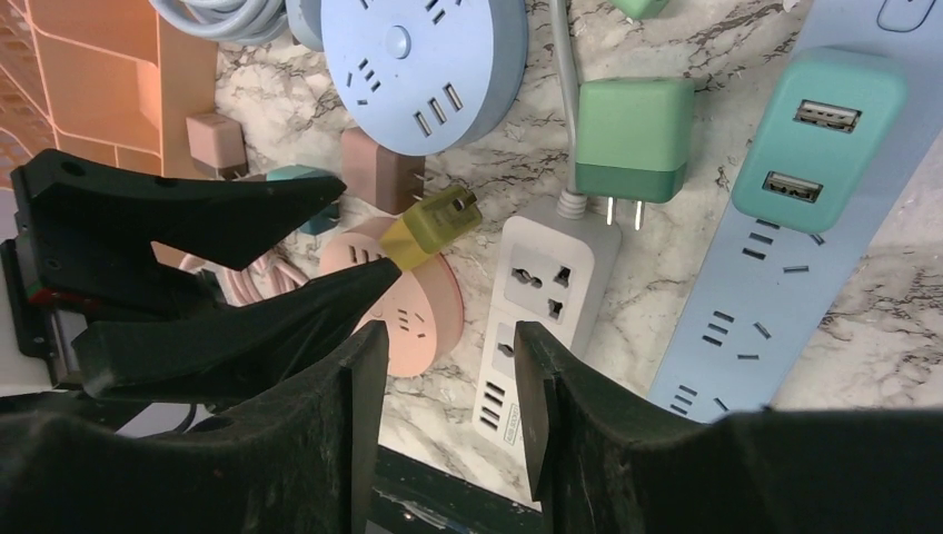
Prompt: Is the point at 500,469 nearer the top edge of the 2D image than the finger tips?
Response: Nope

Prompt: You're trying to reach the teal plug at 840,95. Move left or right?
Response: Right

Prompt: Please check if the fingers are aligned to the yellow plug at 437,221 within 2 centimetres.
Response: Nope

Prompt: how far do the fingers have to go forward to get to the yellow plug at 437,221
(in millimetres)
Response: 99 millimetres

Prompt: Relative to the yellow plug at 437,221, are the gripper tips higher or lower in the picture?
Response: Lower

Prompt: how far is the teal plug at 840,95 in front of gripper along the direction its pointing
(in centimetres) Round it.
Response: 2 centimetres

